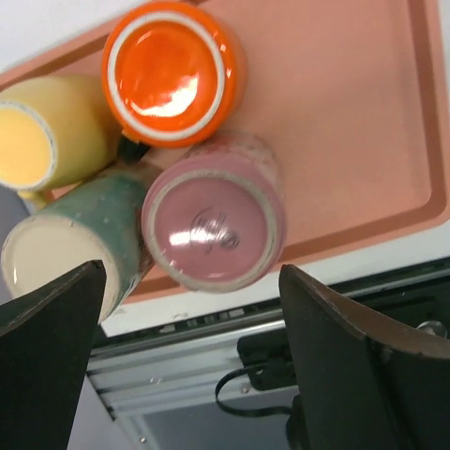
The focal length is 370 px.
### From the gripper's fingertips, which is farther away: the tray near (x=347, y=98) or the yellow cup?
Options: the yellow cup | the tray
the tray

### The orange mug stays where it is. Does the yellow cup need to be moved left or right to reach it?
Options: right | left
right

### In image coordinates, must the orange mug move up or down to reach the yellow cup?
Options: down | up
down

### Would the fingertips stop short of being level with the orange mug if the gripper moved 5 cm the way it points?
Options: No | Yes
Yes

